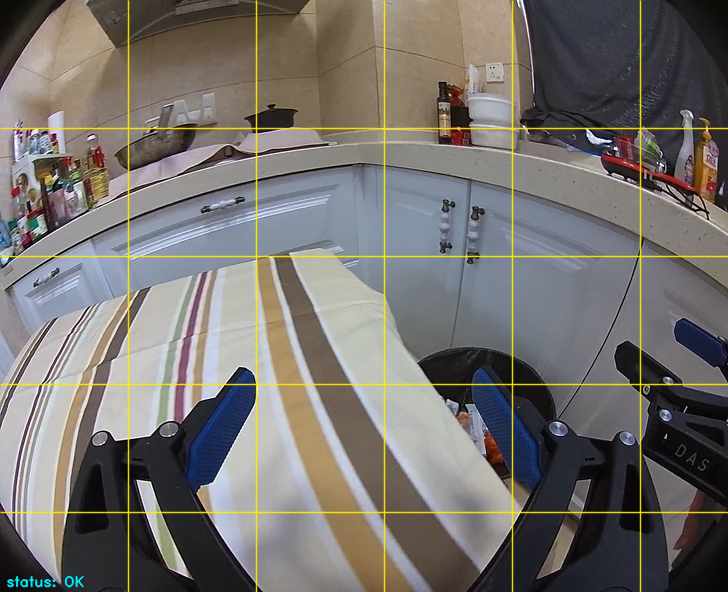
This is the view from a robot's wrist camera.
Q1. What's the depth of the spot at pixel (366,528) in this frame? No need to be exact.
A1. Approximately 5 inches.

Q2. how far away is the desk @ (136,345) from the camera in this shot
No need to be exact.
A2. Approximately 11 inches.

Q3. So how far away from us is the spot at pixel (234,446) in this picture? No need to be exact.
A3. Approximately 7 inches.

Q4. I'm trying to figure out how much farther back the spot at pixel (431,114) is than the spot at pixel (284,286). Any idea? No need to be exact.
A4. Approximately 19 inches.

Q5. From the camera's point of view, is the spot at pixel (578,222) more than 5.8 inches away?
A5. Yep.

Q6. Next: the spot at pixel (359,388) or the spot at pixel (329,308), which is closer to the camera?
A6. The spot at pixel (359,388).

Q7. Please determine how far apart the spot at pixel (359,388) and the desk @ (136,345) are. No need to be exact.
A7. Approximately 12 inches.

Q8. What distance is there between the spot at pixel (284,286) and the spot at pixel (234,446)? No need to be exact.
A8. Approximately 10 inches.

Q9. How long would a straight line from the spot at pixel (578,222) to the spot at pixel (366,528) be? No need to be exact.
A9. Approximately 18 inches.

